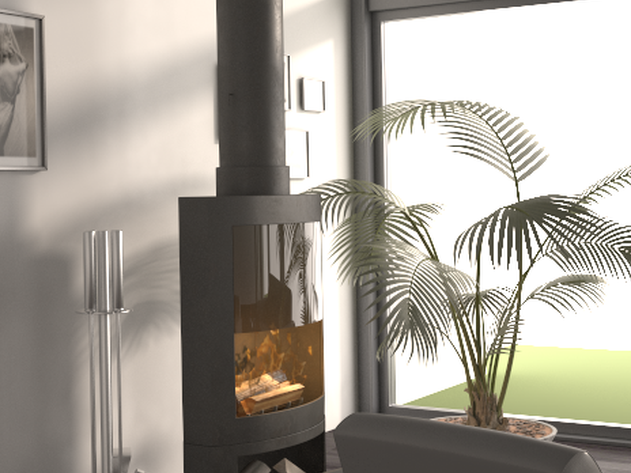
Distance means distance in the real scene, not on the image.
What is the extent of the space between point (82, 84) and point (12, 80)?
40cm

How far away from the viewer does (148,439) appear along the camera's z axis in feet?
16.4

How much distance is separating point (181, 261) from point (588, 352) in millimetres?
5491

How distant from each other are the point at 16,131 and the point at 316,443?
1836mm

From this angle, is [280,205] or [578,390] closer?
[280,205]

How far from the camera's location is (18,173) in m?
4.33

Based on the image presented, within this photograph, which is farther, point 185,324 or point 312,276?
point 312,276

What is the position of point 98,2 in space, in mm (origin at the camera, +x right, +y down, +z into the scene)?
(-861, -931, 4707)

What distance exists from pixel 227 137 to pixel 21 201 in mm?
829

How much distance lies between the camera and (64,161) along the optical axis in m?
4.54

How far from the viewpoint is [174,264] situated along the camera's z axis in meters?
5.16

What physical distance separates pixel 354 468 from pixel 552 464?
1.88 ft

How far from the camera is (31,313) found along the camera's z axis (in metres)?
4.39

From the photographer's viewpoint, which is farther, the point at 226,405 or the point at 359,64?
the point at 359,64

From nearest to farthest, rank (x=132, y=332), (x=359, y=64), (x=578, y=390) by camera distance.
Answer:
1. (x=132, y=332)
2. (x=359, y=64)
3. (x=578, y=390)

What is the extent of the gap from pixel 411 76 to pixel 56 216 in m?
3.25

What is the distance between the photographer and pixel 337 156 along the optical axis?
6426 millimetres

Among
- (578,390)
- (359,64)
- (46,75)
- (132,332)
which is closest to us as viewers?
(46,75)

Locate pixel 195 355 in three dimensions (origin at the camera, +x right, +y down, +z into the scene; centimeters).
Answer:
(-44, 43, 440)

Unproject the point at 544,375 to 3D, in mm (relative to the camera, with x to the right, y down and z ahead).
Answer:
(1506, 917, 8123)

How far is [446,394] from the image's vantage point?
292 inches

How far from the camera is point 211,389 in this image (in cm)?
437

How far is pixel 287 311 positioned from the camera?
4.57 m
